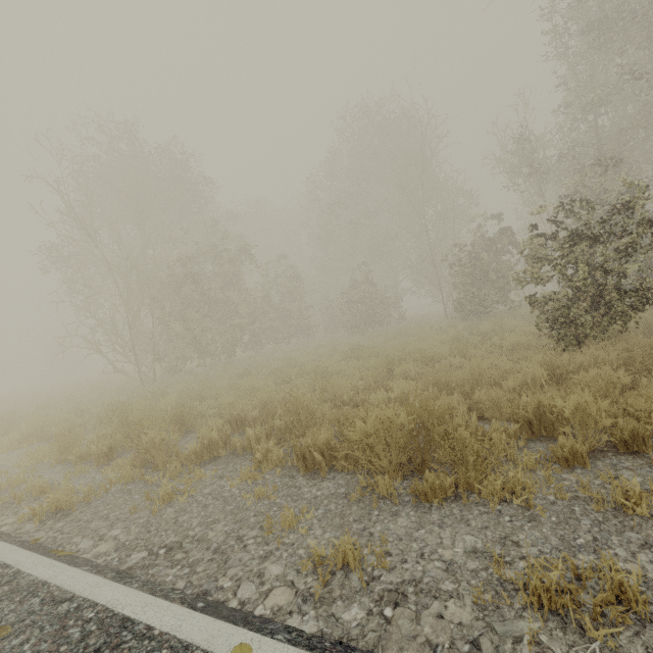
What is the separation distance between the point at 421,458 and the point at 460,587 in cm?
137

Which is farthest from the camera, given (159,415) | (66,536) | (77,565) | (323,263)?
(323,263)

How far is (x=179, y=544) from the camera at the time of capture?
2.85m

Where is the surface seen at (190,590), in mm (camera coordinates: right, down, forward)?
(-936, 1813, 2244)

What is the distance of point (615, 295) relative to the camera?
509 centimetres

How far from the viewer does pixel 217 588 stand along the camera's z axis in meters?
2.24

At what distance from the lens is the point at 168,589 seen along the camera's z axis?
226 cm

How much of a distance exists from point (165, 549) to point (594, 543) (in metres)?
3.19

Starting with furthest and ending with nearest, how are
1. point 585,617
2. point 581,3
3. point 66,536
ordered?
point 581,3
point 66,536
point 585,617

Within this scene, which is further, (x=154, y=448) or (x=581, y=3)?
(x=581, y=3)

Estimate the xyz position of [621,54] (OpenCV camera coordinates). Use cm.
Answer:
(1012, -932, 1119)

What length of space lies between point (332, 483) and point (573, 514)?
205 cm

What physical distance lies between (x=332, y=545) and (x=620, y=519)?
201 cm

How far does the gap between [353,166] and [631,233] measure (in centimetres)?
2548

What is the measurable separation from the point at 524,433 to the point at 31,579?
183 inches

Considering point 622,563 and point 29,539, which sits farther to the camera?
point 29,539

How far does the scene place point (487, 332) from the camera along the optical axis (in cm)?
1056

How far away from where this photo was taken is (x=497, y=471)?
2.90m

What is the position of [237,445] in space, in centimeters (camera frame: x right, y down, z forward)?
(-130, 173, 476)

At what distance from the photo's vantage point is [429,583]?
2002 millimetres

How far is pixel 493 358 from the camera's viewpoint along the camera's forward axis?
21.5 ft

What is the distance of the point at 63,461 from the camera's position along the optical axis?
19.2 ft

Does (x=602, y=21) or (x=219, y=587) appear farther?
(x=602, y=21)
